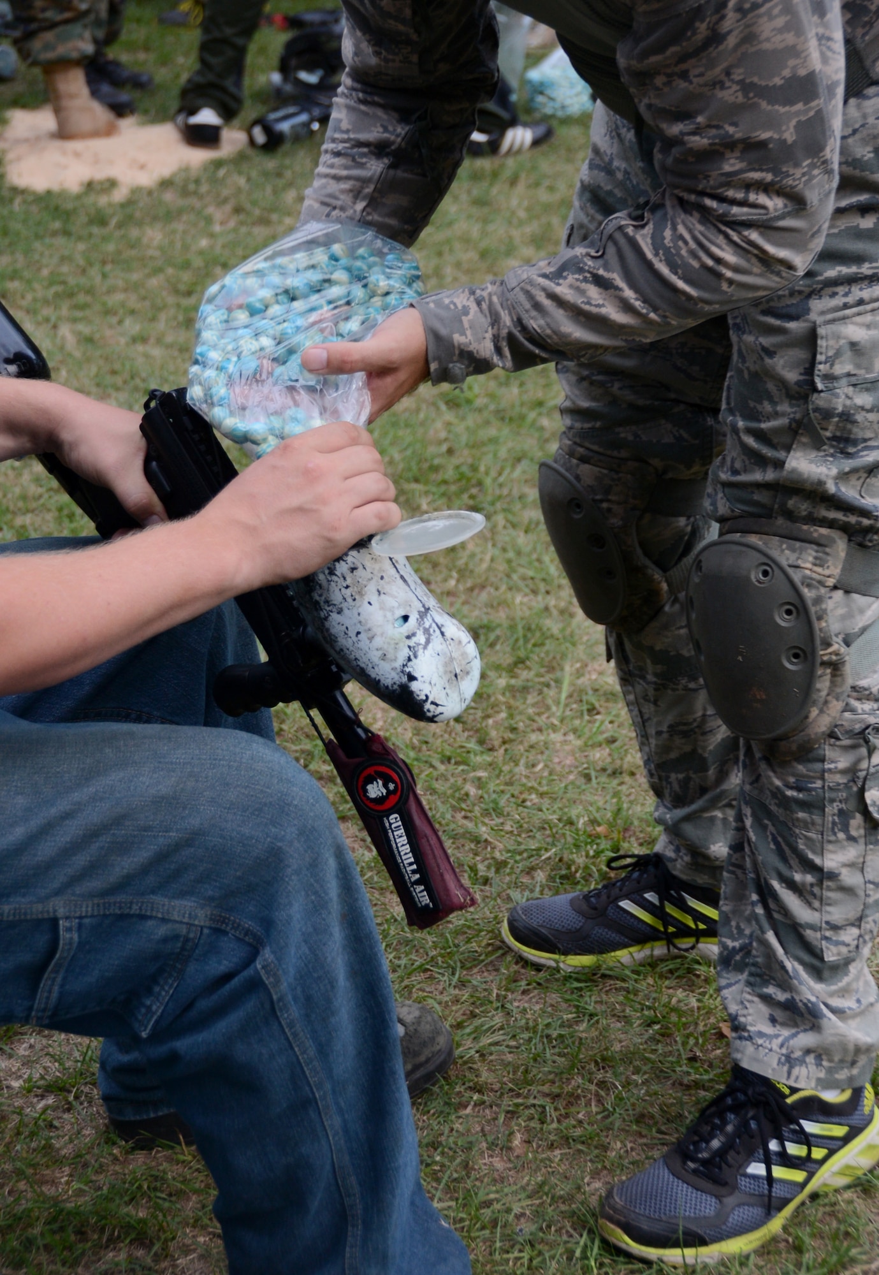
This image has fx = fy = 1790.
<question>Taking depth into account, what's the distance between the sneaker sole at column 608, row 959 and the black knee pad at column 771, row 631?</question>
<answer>0.48 m</answer>
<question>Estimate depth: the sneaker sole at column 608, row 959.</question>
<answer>1.70 m</answer>
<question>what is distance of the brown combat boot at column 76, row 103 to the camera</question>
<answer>4.05 m</answer>
